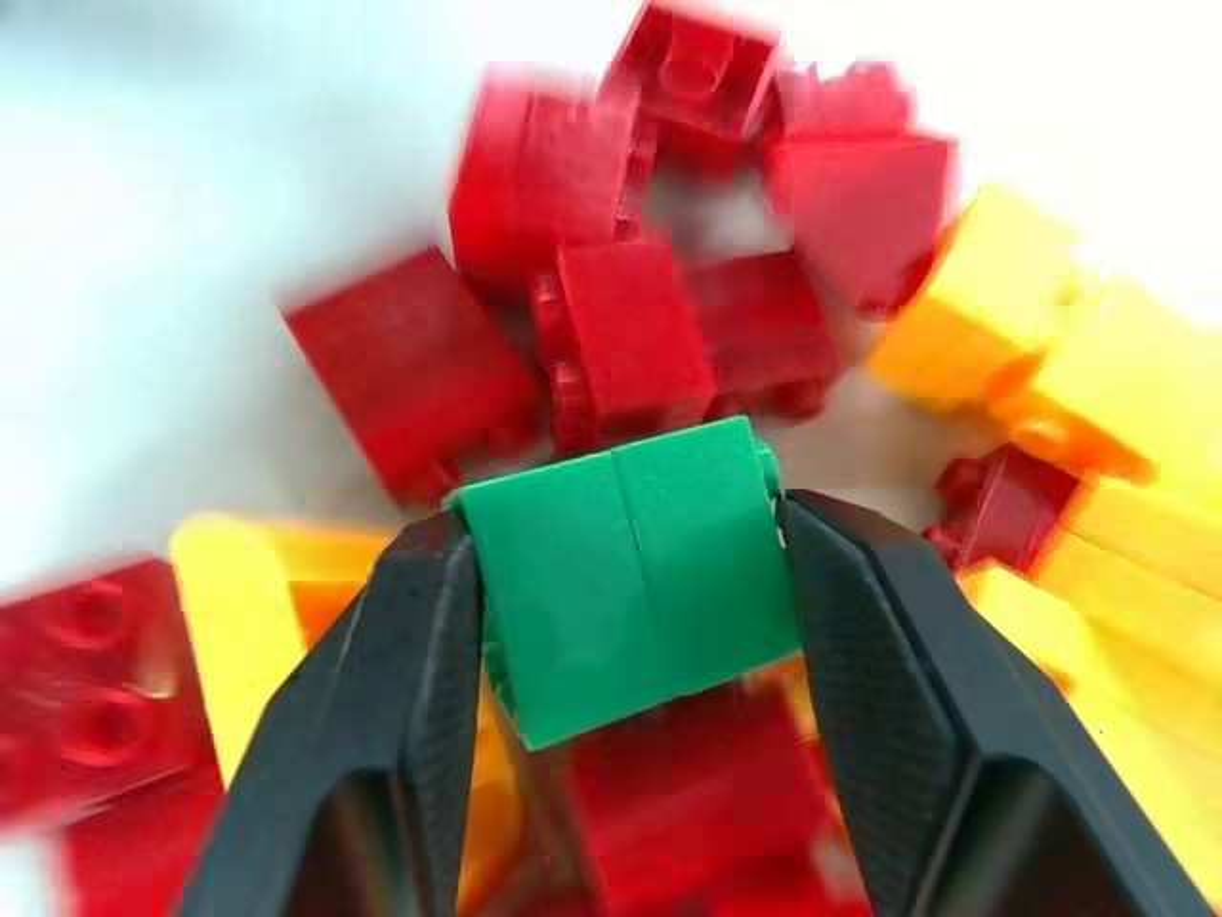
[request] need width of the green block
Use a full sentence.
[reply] A grasp on the green block requires a jaw opening of about 38 mm.
